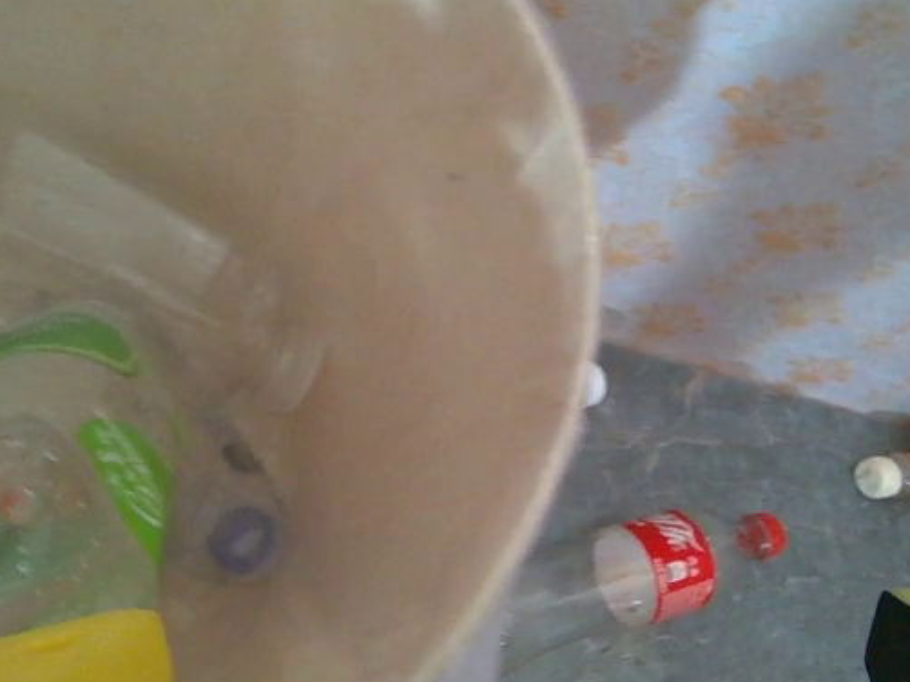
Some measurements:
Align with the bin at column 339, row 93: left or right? Left.
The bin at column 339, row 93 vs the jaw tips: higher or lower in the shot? Higher.
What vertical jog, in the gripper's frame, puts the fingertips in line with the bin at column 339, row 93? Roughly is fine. Up: 5 cm.
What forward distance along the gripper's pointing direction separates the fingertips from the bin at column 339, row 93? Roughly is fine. 18 cm.
